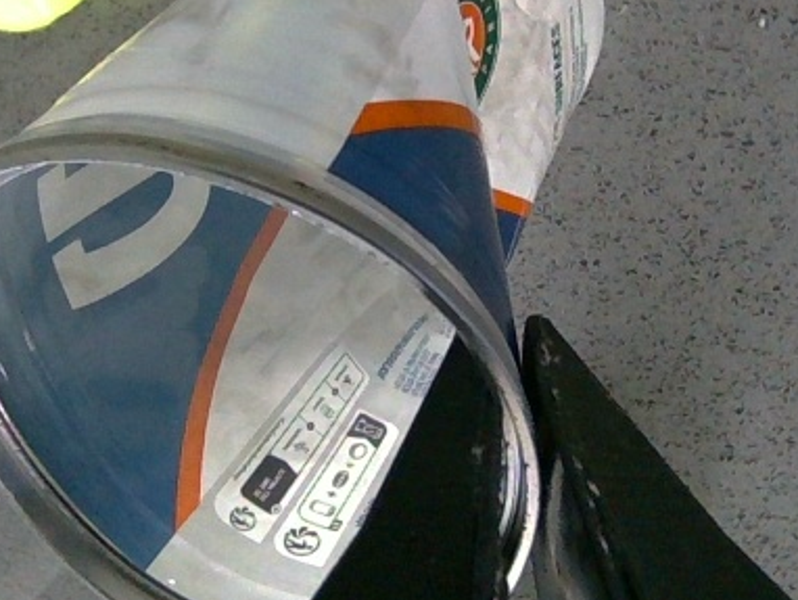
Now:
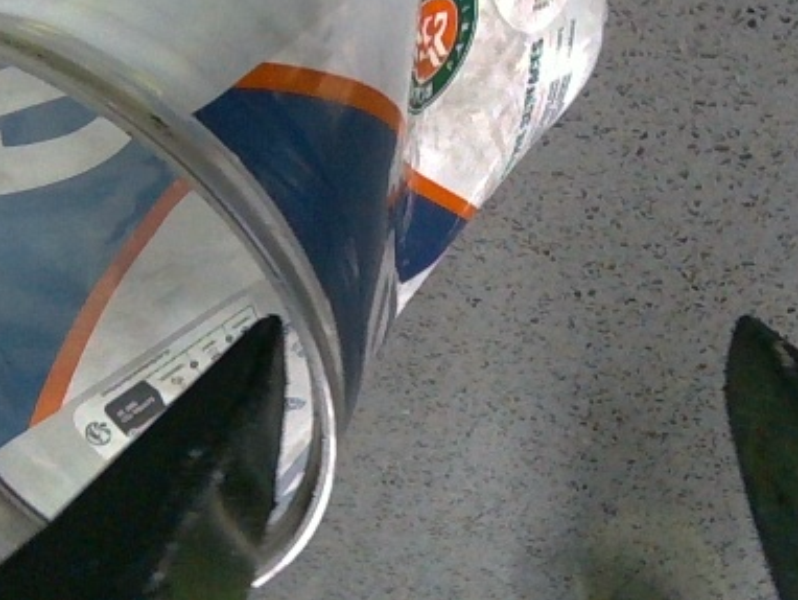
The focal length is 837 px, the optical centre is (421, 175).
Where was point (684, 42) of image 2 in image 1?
[702, 35]
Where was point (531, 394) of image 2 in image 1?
hidden
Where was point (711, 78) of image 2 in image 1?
[723, 69]
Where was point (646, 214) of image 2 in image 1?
[653, 190]
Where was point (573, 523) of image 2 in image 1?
hidden
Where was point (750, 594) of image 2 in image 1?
hidden
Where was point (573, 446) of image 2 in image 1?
hidden
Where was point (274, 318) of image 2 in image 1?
on the gripper
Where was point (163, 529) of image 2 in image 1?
on the gripper
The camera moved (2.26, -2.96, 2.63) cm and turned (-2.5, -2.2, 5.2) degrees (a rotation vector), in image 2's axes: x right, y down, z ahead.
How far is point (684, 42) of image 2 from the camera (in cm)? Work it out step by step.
Match in image 1: (702, 35)
Lens distortion: small
With the camera's turn undone = (702, 35) rotated by (2.5, 2.2, -5.2) degrees = (725, -32)
Shift in y = -32 − 42 = -74 px
Pixels from centre = -32 − 175 = -207 px
Depth = (focal length × move down − pixels from centre × move ahead) ÷ shift = (837 × (-2.96) − (-207) × 2.63) ÷ (-74) = (-2477.52 − (-544.41)) ÷ (-74) = -1933.11 ÷ (-74) = 26.1 cm
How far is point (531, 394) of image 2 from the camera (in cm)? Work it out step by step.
Match in image 1: hidden, so can't triangulate
Depth ≈ 33.0 cm
